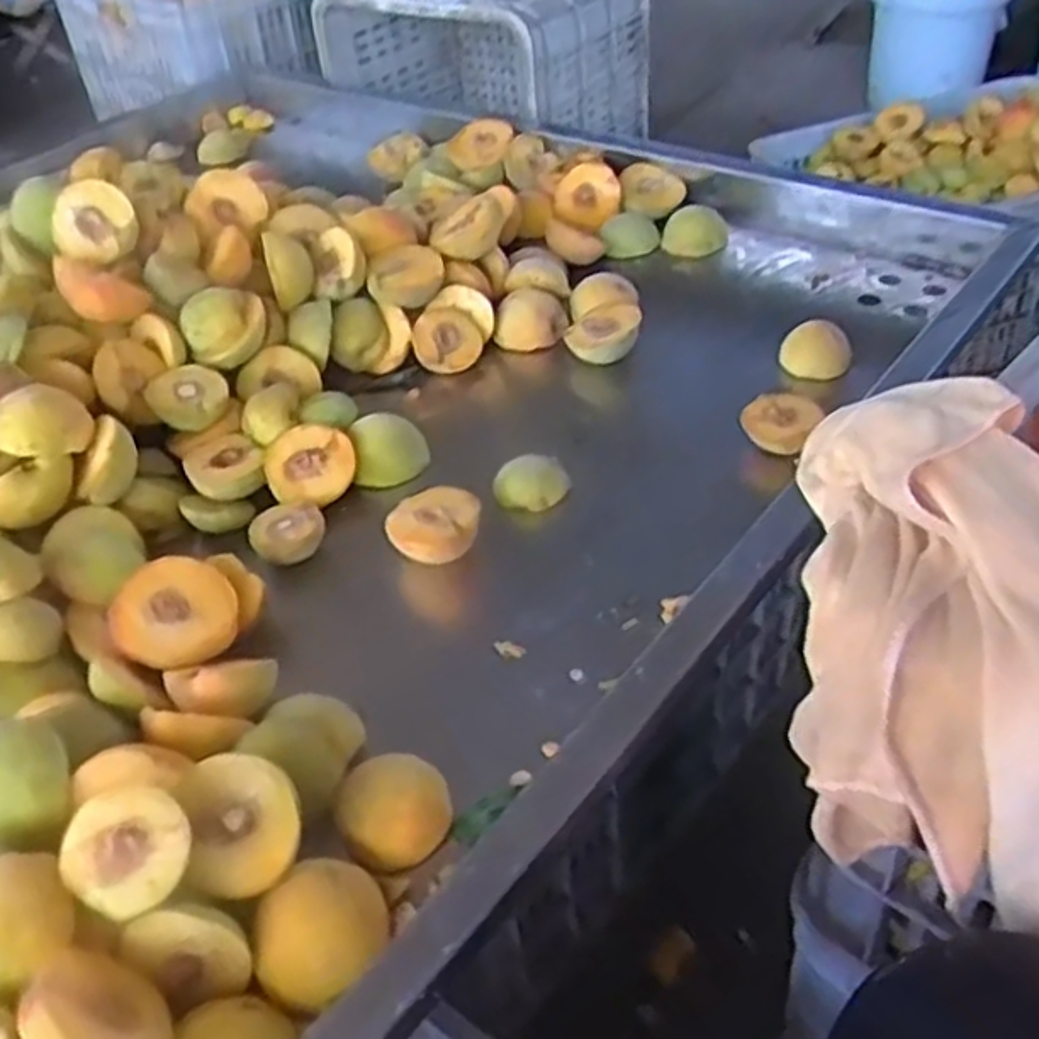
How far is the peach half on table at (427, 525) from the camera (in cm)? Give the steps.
Endpoints: (384, 525), (479, 525)
Real size ≈ 6.3 cm
Size in pixels = 479 − 384 = 95 px
Focal length ≈ 1010 px
Distance from the camera = focal length × real size ÷ size in pixels = 1010 × 6.3 ÷ 95 = 67.0 cm
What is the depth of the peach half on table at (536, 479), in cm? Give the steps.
Endpoints: (492, 483), (571, 483)
Real size ≈ 5.5 cm
Size in pixels = 571 − 492 = 79 px
Distance from the camera = focal length × real size ÷ size in pixels = 1010 × 5.5 ÷ 79 = 70.3 cm
